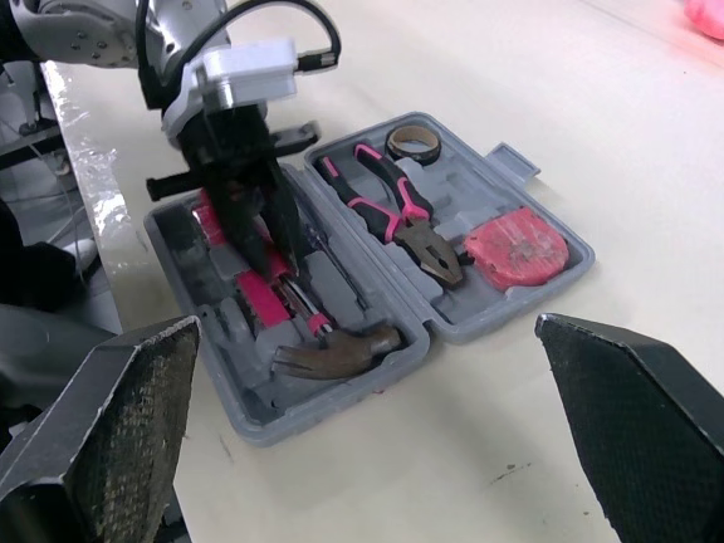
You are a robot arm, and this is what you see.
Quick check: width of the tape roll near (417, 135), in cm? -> 4.2 centimeters
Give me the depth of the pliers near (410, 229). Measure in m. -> 0.325 meters
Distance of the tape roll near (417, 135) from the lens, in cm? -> 38.8 centimeters
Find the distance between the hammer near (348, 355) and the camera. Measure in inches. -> 10.5 inches
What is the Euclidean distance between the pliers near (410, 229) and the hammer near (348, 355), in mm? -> 106 millimeters
